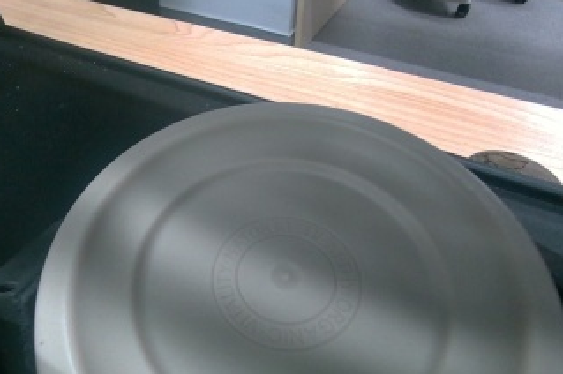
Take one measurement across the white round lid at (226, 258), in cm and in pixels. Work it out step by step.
True span ≈ 8.5 cm
Endpoints: (48, 258), (540, 258)
Apparent span = 540 − 48 = 492 px
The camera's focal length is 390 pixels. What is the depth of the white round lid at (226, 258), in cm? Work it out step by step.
Distance from the camera = focal length × true span / apparent span = 390 × 8.5 / 492 = 6.7 cm
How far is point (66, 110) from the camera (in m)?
0.233
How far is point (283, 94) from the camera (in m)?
0.268
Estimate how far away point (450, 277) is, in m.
0.066
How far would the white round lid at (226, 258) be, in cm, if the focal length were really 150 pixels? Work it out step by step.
Distance from the camera = focal length × true span / apparent span = 150 × 8.5 / 492 = 2.6 cm
